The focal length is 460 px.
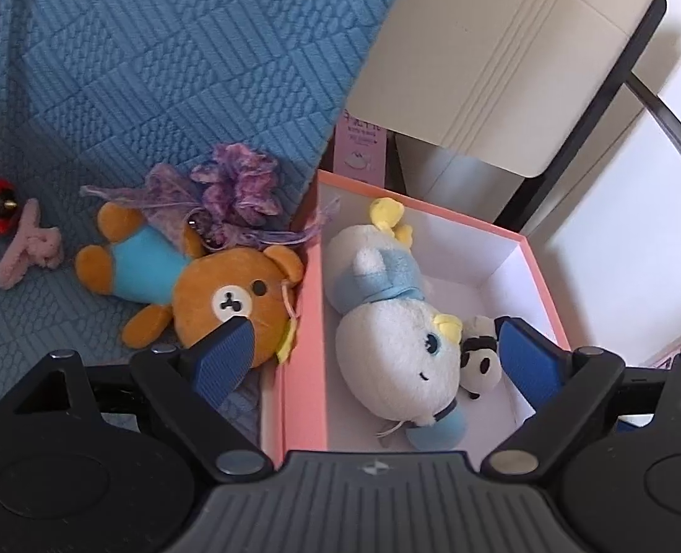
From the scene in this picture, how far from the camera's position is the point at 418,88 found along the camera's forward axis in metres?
0.48

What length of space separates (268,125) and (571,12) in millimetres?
354

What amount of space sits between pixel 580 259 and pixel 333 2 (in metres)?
0.50

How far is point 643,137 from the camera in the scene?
1.772 feet

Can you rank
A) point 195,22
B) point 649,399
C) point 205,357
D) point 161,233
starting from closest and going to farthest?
1. point 649,399
2. point 205,357
3. point 195,22
4. point 161,233

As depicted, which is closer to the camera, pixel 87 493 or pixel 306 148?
pixel 87 493

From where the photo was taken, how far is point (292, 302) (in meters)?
0.45

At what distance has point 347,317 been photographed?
0.47 metres

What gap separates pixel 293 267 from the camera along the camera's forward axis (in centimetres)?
45.2

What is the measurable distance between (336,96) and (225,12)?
0.13 metres

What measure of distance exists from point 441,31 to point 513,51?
0.09 m

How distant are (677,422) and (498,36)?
0.48 metres

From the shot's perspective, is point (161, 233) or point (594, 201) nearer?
point (161, 233)

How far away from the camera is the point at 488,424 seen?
1.739ft

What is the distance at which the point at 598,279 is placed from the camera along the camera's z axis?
0.58 metres

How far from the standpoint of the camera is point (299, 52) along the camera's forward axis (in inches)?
14.91

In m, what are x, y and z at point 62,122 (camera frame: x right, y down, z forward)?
(-0.305, -0.157, 0.426)

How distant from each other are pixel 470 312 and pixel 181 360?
593mm

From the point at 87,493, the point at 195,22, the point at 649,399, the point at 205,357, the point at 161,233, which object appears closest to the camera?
the point at 87,493

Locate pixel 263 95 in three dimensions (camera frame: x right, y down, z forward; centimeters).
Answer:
(-7.3, -16.5, 41.0)

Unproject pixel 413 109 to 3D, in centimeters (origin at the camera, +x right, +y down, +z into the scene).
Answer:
(8.2, -18.7, 50.4)

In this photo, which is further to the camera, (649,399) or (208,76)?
(208,76)

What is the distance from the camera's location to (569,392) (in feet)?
0.27
